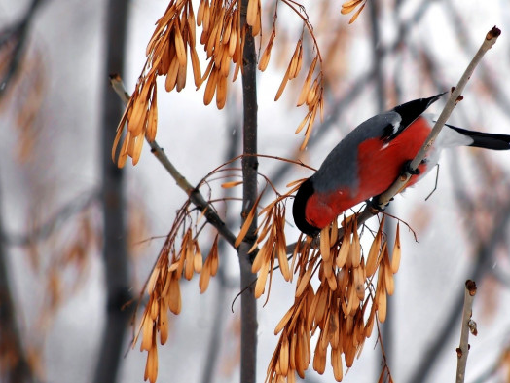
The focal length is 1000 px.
the thin twig @ (430, 137) observed depth (inches): 21.1
distance from camera to the red breasted bird @ (379, 162) (inches): 27.0
range to the spot at pixel (317, 325) (inches): 21.5
closer to viewer the spot at pixel (320, 301) vs the spot at pixel (73, 257): spot at pixel (320, 301)
